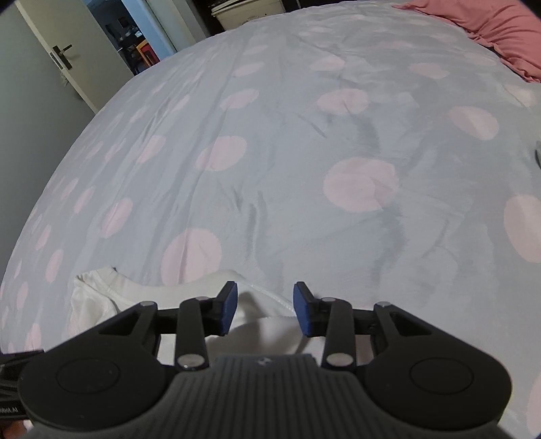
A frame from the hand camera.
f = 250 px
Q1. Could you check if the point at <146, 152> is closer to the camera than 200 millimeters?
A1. No

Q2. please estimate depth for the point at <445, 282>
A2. 14.9 centimeters

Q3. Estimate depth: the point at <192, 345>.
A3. 6.4 centimeters

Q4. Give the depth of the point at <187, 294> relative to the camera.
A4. 21.8 centimeters

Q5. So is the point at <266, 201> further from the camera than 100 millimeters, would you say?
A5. Yes

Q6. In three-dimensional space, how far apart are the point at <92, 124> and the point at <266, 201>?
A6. 106.5 centimeters

